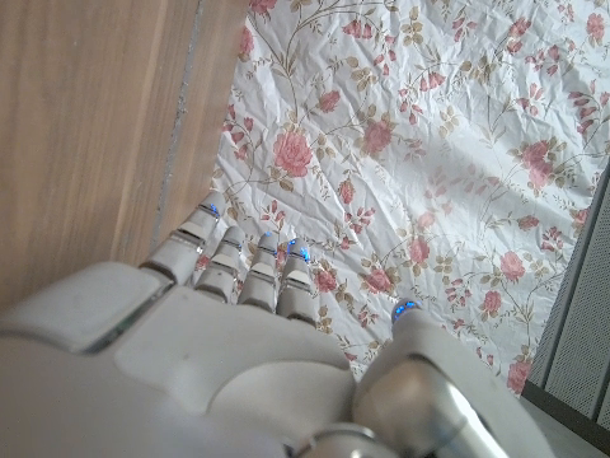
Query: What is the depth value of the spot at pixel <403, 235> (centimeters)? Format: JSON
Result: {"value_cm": 61.0}
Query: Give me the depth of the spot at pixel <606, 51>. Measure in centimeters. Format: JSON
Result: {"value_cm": 62.9}
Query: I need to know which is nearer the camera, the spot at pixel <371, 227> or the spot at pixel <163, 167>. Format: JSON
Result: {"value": "spot at pixel <163, 167>"}
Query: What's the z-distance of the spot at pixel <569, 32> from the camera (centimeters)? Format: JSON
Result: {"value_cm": 60.3}
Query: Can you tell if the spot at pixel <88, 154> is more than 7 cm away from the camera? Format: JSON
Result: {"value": true}
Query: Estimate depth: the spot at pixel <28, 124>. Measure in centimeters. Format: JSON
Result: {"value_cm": 11.0}
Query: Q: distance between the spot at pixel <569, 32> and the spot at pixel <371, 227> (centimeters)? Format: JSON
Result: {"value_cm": 52.0}
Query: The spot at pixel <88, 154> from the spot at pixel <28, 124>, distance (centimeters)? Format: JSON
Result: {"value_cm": 4.2}
